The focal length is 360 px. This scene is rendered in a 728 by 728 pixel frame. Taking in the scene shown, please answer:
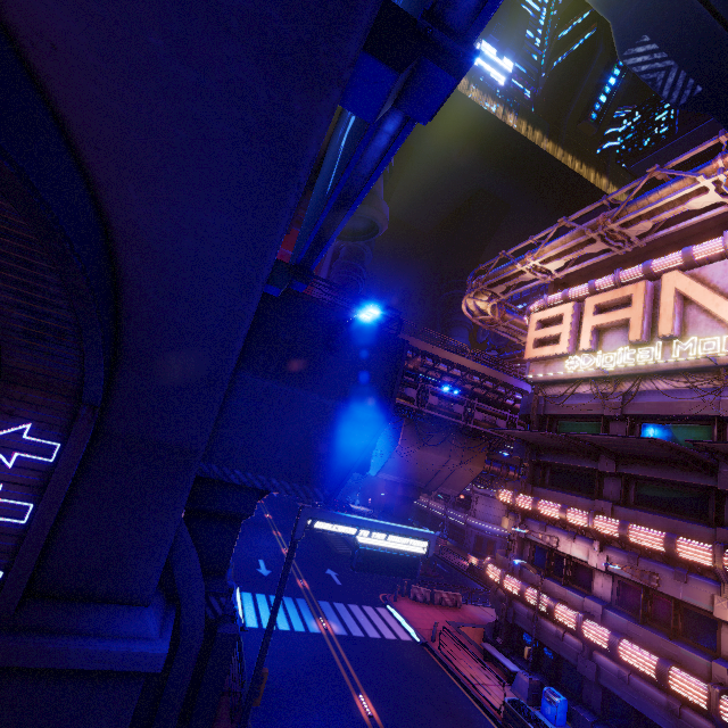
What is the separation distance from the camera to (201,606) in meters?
10.8

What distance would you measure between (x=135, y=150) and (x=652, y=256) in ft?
96.9

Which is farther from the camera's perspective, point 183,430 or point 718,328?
point 718,328

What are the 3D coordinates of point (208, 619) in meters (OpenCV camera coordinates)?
(-5.24, 8.62, 12.28)

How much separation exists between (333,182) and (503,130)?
86.6 meters

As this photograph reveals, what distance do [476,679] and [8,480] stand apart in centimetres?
2089

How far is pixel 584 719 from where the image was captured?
16.3 metres

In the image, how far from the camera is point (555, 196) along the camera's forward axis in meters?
77.5

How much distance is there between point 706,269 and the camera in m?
16.8

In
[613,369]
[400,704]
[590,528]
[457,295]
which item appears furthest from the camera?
[457,295]

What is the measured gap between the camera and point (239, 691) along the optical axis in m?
13.4

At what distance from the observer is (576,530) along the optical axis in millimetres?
19547

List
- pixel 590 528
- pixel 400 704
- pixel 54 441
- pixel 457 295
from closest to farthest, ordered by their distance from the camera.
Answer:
pixel 54 441
pixel 400 704
pixel 590 528
pixel 457 295

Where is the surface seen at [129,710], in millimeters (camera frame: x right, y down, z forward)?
(-5349, 7888, 8289)

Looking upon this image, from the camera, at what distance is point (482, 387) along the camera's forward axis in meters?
32.3

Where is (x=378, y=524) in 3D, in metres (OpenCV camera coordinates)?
(0.50, 5.63, 12.74)

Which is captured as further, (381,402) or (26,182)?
(381,402)

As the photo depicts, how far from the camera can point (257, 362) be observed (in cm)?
1042

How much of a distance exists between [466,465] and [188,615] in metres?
30.2

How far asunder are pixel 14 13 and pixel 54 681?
37.9ft

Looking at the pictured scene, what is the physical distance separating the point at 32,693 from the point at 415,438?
96.0ft

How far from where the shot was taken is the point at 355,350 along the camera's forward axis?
11.6 m
